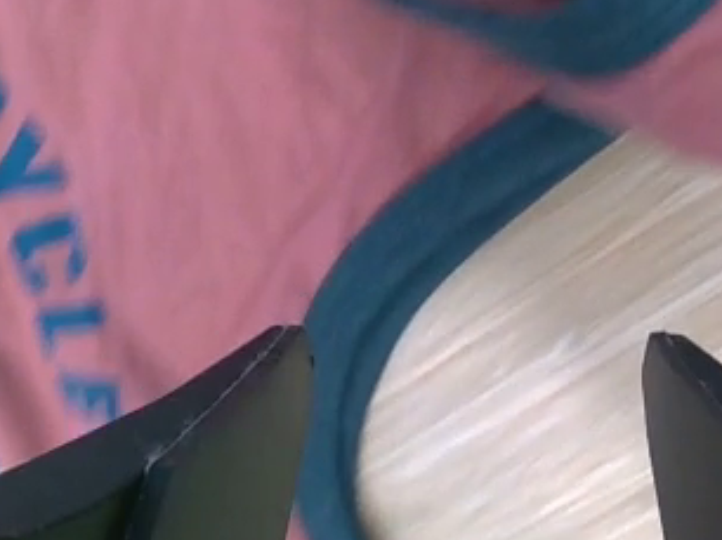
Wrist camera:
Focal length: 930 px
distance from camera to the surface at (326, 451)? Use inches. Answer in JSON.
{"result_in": 10.1}
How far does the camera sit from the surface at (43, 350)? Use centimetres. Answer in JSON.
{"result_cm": 28.3}
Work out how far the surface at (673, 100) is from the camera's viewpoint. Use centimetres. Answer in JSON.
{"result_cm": 20.3}
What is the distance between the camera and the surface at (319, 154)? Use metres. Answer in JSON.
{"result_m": 0.238}
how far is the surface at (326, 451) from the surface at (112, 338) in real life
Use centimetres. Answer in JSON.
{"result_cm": 7.0}
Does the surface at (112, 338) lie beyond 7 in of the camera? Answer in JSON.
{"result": true}
